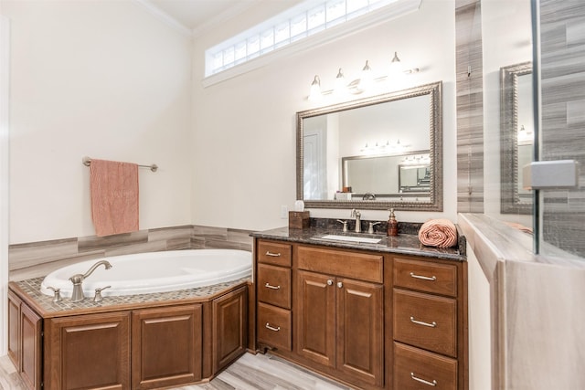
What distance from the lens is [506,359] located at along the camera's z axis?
1.46 ft

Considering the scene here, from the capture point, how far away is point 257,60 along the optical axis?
9.10ft

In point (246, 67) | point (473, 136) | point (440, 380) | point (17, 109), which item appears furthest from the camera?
point (246, 67)

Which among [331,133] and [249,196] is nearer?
[331,133]

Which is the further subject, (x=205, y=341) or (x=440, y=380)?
(x=205, y=341)

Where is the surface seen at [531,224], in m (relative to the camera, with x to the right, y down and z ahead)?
(0.52, 0.06, 0.57)

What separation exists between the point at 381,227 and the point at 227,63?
2615 millimetres

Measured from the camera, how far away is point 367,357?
1.60 metres

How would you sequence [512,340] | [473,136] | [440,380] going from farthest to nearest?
[473,136] > [440,380] > [512,340]

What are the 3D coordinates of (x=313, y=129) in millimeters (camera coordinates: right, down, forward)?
(191, -612, 2445)

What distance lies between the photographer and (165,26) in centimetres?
307

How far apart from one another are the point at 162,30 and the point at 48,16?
106cm

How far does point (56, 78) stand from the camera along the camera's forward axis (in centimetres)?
226

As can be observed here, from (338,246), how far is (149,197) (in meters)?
2.29

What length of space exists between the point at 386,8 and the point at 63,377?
3.29m

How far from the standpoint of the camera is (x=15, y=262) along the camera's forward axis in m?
2.04

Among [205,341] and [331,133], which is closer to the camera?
[205,341]

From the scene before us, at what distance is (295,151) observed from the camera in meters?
2.54

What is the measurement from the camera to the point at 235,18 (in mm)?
2959

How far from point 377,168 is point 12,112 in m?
2.89

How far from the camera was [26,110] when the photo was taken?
2.10 metres

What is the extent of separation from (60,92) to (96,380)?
2.29 meters

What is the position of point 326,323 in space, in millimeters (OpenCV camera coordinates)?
(228, 858, 1750)
